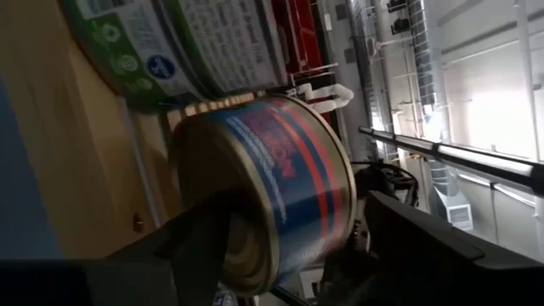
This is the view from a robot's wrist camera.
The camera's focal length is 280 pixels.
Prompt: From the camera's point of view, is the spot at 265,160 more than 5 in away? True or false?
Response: False.

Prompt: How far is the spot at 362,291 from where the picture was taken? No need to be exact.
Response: About 23 cm.

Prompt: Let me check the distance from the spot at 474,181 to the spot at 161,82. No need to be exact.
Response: About 424 cm.

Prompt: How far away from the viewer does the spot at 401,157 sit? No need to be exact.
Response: About 416 cm.

